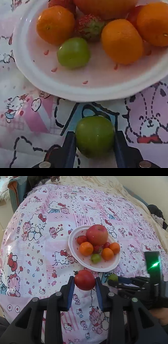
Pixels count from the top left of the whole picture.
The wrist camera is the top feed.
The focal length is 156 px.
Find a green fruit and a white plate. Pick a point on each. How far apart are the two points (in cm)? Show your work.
Green fruit: pixel (73, 53), depth ≈ 14.1 cm
White plate: pixel (101, 90), depth ≈ 12.9 cm
Gap across the image ≈ 4.4 cm
Depth gap = 14.1 - 12.9 = 1.2 cm
Total distance = sqrt(gap across the image^2 + depth gap^2) = sqrt(4.4^2 + 1.2^2) = 4.6 cm
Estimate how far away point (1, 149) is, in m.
0.135
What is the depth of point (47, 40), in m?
0.157
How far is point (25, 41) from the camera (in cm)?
16.3
